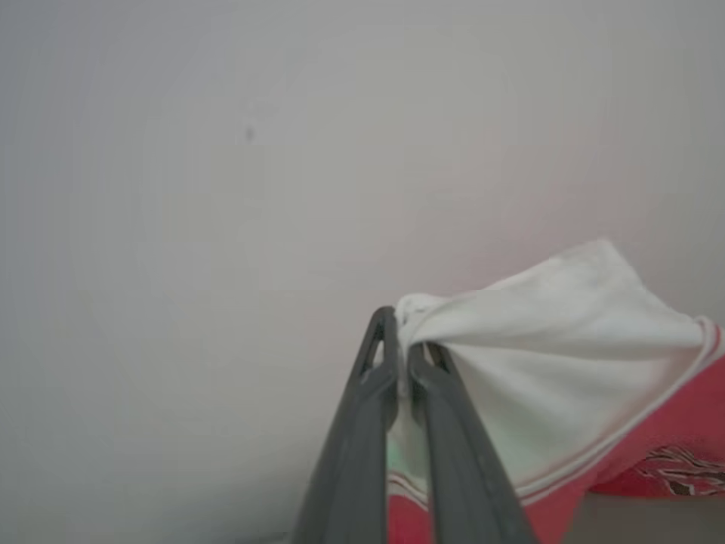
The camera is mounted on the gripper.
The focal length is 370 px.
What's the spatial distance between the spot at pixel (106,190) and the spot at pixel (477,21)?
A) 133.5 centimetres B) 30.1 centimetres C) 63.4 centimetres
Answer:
B)
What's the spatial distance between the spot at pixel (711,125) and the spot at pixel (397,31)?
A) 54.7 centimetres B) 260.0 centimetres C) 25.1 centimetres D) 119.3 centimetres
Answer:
C)
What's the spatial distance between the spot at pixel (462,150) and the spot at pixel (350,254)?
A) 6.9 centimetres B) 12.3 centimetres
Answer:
B)
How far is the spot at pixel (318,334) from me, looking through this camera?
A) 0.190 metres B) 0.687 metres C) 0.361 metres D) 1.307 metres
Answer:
C)
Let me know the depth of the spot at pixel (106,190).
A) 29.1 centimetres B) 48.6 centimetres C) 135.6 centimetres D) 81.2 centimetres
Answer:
A)
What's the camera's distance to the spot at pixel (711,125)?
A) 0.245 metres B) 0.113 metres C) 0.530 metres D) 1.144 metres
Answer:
A)
